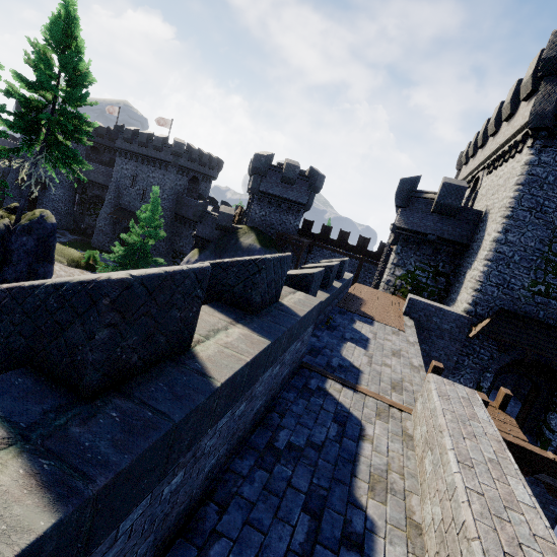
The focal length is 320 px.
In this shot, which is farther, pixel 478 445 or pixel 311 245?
pixel 311 245

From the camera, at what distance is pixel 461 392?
6.45 m

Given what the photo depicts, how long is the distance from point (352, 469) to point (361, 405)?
1.97 meters

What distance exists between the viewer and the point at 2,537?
1.54 m

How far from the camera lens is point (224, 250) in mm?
29461

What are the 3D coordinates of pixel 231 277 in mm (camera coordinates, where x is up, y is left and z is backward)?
(28, 765, -5335)

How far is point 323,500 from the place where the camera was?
4389 millimetres

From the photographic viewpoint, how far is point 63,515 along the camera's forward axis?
67.2 inches

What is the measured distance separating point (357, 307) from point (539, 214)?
898 cm

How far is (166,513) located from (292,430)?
285cm

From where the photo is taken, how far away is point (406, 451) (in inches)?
231

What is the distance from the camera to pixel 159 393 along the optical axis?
281 centimetres

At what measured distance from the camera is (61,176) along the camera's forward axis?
48.9 meters

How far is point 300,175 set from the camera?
30186 mm

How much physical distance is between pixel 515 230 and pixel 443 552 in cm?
1510

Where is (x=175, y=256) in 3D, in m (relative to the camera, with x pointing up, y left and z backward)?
(3.27, 14.71, -46.17)

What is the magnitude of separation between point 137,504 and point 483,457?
4424mm

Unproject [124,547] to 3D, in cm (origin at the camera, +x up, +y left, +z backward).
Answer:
(-197, 113, -247)

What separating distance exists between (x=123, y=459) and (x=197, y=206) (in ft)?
102

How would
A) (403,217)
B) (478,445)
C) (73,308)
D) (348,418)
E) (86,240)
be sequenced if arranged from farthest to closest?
(86,240) → (403,217) → (348,418) → (478,445) → (73,308)

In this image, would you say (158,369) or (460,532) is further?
(460,532)

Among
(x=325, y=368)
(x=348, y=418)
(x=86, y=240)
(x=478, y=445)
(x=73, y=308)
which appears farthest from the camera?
(x=86, y=240)

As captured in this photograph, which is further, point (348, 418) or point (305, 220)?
point (305, 220)
